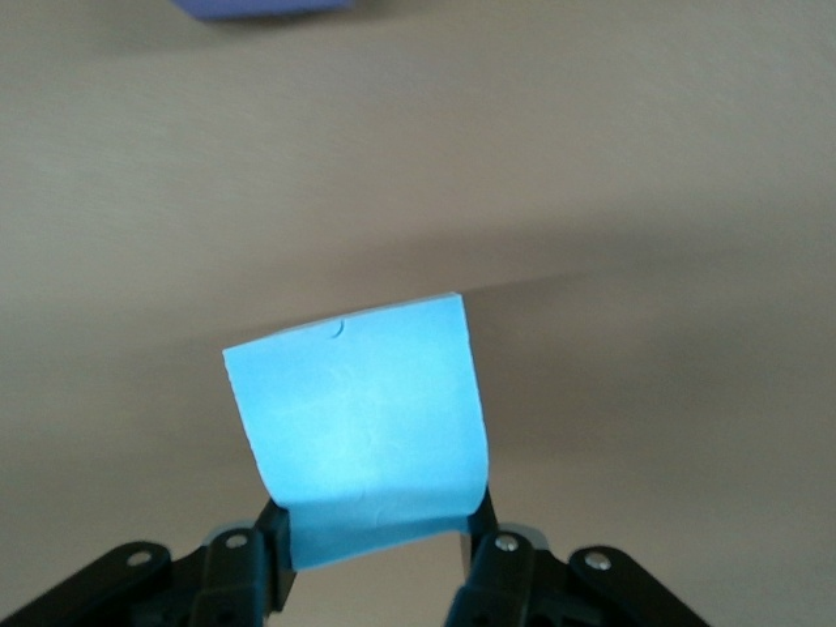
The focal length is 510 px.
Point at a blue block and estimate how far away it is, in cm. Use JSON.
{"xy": [361, 408], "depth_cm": 12.7}
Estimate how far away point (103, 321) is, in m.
0.207
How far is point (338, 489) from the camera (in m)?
0.130
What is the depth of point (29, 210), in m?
0.196
